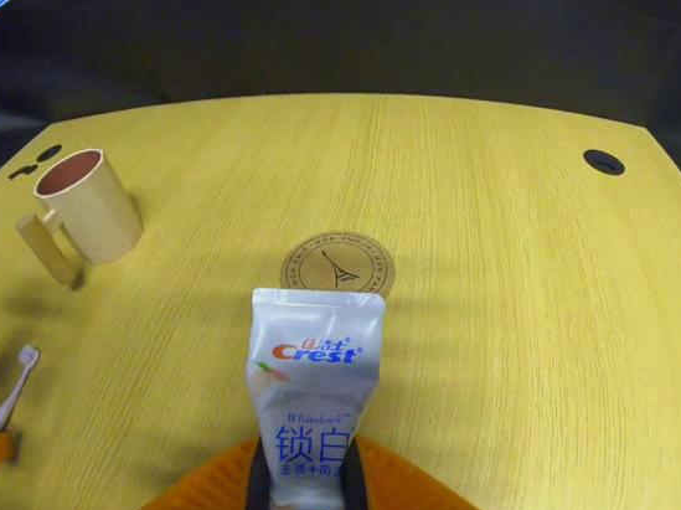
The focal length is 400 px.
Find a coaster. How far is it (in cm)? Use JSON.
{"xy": [339, 263], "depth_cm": 32.0}
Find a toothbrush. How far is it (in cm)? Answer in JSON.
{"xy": [4, 413], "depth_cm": 24.6}
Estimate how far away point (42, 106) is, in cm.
59.4
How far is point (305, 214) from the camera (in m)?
0.37
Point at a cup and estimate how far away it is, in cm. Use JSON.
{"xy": [83, 211], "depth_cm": 31.1}
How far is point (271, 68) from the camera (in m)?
0.50
